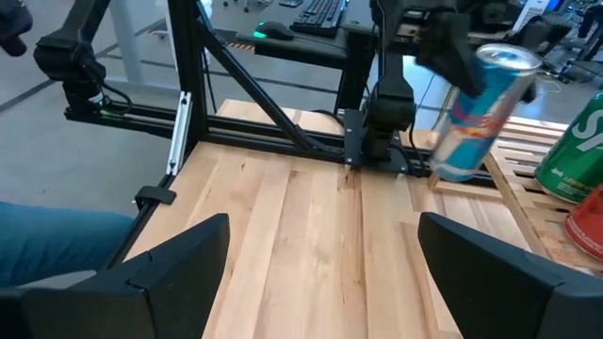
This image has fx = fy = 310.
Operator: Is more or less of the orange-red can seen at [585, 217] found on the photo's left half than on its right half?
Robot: Less
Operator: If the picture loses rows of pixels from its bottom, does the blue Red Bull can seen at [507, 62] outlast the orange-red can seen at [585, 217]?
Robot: Yes
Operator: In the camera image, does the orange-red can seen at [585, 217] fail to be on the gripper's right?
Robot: No
